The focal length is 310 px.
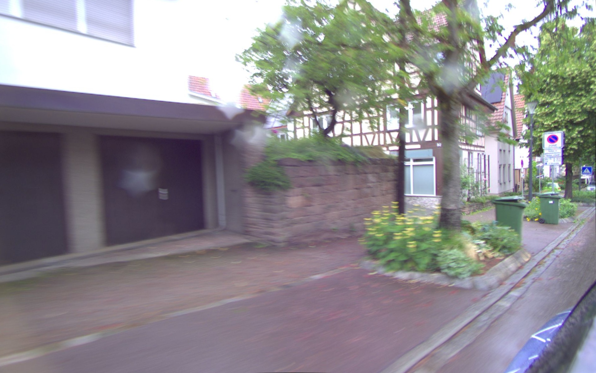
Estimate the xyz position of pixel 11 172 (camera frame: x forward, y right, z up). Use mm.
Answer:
(5488, -5035, 187)

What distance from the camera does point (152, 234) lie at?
721 centimetres

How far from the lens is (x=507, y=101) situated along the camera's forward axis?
78.7 feet

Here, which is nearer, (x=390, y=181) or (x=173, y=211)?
(x=173, y=211)

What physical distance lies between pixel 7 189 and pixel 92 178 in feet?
4.36

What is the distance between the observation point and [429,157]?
17.6 m

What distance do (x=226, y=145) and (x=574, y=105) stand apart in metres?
23.0

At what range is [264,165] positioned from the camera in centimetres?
658

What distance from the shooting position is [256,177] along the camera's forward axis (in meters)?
6.66

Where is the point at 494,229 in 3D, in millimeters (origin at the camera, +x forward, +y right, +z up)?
(6019, 3906, -868)

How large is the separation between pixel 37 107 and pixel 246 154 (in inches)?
146

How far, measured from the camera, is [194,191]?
8.04m

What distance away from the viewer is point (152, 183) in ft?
23.8

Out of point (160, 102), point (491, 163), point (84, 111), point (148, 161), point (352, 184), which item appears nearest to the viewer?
point (84, 111)

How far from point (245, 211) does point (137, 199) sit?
2.45m

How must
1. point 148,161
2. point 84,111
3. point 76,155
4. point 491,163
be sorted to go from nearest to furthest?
point 84,111, point 76,155, point 148,161, point 491,163

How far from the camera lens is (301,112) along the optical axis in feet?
18.2

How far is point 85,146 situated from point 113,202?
1.24 metres

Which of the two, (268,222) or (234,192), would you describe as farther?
(234,192)

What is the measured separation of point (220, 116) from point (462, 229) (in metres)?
5.76

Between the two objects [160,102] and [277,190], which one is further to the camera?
[277,190]

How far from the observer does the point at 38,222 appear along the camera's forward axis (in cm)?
576

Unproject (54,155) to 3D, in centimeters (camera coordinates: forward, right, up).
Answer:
(594, -462, 52)
